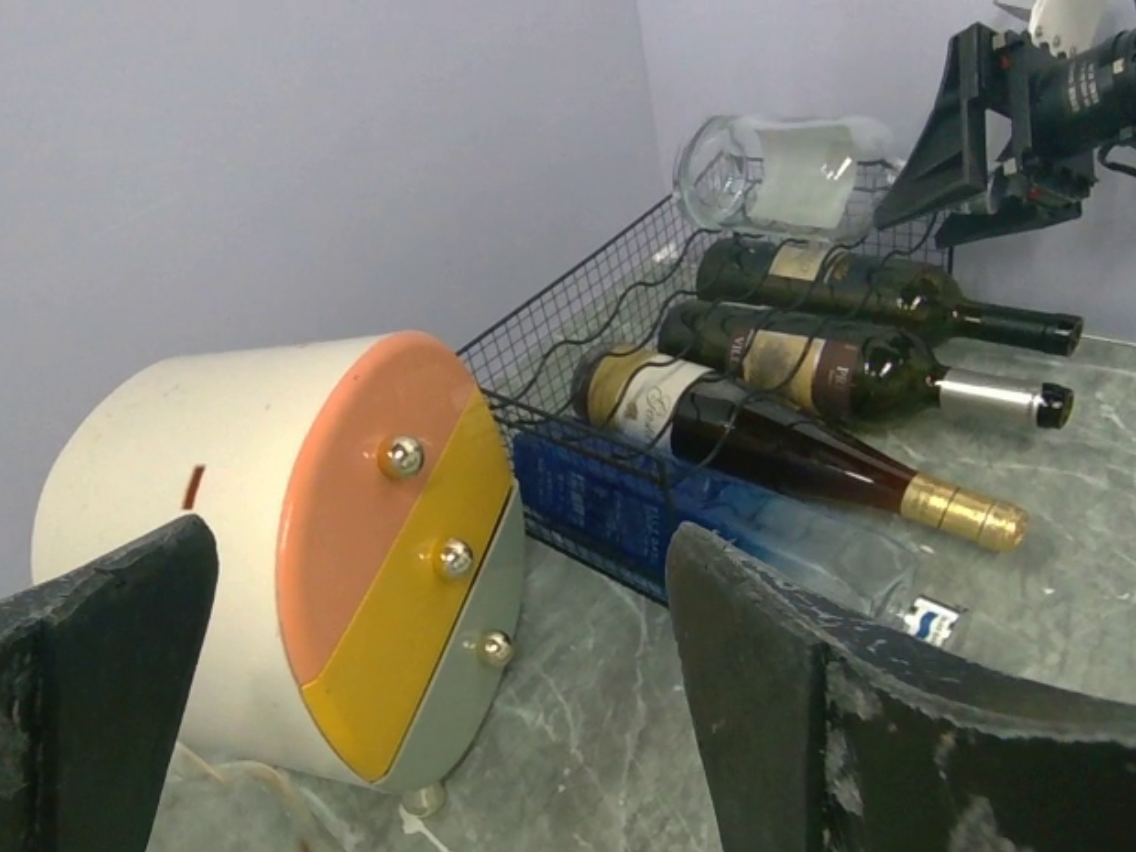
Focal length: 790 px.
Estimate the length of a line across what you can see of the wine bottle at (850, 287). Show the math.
Physical size ≈ 29.2 cm
Edges: (703, 258), (1080, 334)
Size in pixels = √((1080 - 703)² + (334 - 258)²) = 385 px
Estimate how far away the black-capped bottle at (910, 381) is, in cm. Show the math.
Physical size ≈ 29.4 cm
Edges: (656, 342), (1071, 406)
Size in pixels = √((1071 - 656)² + (406 - 342)²) = 420 px
Depth = focal length · physical size / size in pixels = 790 · 29.4 / 420 = 55.3 cm
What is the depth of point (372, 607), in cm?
37.7
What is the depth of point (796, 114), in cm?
73.5
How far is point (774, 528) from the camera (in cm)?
48.6
